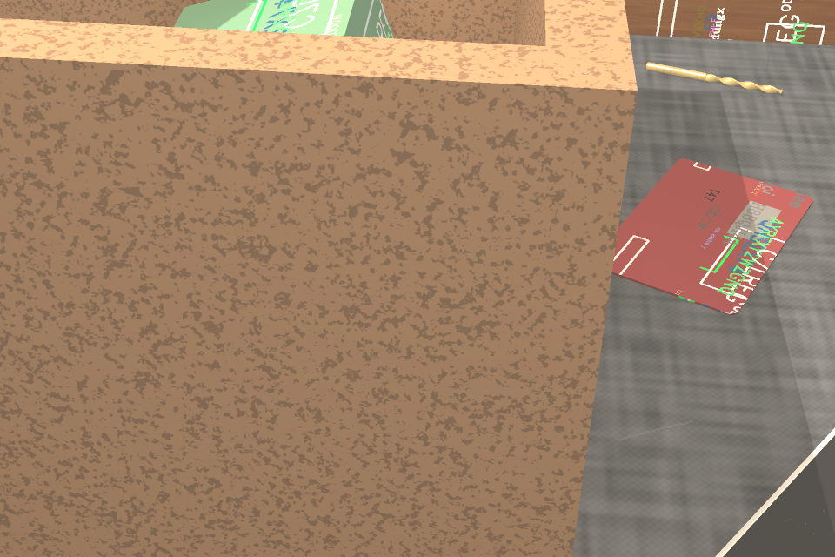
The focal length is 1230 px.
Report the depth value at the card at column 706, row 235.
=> approximately 44.3 centimetres
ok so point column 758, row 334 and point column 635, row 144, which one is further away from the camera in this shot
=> point column 635, row 144
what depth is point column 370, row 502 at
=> approximately 22.0 centimetres
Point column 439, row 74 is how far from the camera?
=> approximately 17.1 centimetres
